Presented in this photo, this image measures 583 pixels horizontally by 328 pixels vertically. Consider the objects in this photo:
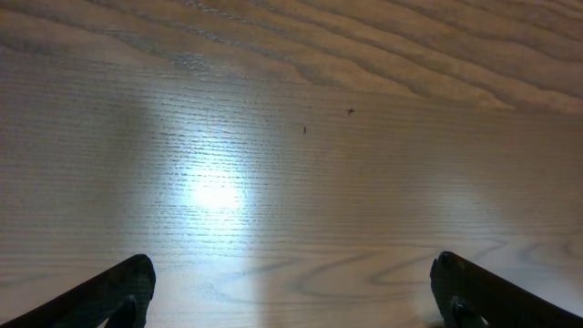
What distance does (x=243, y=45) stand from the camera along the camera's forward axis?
18.7cm

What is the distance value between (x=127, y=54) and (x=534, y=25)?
29.3 cm

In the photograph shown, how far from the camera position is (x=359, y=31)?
7.83 inches

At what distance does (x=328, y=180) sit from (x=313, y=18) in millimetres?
131

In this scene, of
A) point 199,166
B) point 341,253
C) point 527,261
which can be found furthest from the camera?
point 527,261

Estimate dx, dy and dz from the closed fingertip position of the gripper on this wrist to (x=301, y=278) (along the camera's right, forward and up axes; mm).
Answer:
(10, 231, -92)

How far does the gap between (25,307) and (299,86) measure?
30.4 cm

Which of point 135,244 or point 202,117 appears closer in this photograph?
point 202,117

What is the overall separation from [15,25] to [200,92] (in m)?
0.098

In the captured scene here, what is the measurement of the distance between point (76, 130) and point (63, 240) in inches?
3.93

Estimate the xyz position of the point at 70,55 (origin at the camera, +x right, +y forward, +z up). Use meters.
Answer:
(-0.128, 0.168, 0.063)

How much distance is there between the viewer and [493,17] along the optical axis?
0.216 m

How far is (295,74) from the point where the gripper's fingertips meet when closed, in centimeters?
14.5

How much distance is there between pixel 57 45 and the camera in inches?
6.45

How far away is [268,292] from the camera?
32.6cm

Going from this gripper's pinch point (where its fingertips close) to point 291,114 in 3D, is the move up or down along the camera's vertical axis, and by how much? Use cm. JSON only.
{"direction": "up", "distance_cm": 7.1}

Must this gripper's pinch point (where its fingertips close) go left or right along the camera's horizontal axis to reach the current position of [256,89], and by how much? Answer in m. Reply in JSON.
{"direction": "left", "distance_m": 0.025}

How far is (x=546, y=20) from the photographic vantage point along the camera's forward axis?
0.746 ft

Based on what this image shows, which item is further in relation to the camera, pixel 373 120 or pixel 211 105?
pixel 373 120

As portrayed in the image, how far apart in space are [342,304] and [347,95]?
10.86 inches

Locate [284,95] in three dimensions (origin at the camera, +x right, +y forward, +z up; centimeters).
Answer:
(-0.7, 21.0, 4.9)

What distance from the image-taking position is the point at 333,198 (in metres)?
0.273

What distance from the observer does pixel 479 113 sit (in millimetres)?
261

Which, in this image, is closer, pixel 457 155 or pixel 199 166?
pixel 199 166

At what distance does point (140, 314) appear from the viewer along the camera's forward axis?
8.7 cm

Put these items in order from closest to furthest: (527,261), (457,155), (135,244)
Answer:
1. (135,244)
2. (457,155)
3. (527,261)

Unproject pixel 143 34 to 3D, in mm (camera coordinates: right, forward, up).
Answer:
(-88, 171, 76)
